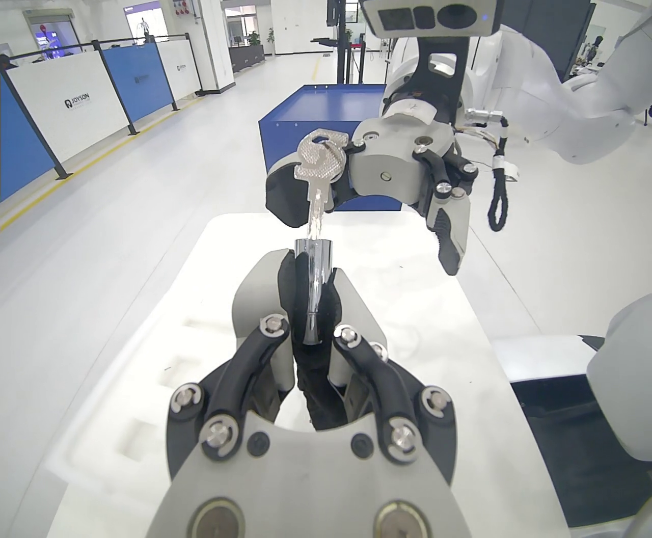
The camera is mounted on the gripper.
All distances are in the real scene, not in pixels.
Operator: Find the distance between the spot at pixel (294, 311) and the spot at pixel (256, 64). Answer in a sentence.
Robot: In the real scene, the spot at pixel (294, 311) and the spot at pixel (256, 64) are separated by 8.32 metres, point to point.
Operator: What is the Euclidean distance between the spot at pixel (257, 144) and the spot at pixel (119, 455)? Answer in a sentence.
Robot: A straight line from the spot at pixel (257, 144) to the spot at pixel (119, 455) would be 3.16 metres long.
Operator: So how far away from us is the spot at pixel (257, 144) in this picture? Answer in a sentence.
Robot: The camera depth at the spot at pixel (257, 144) is 2.86 metres.
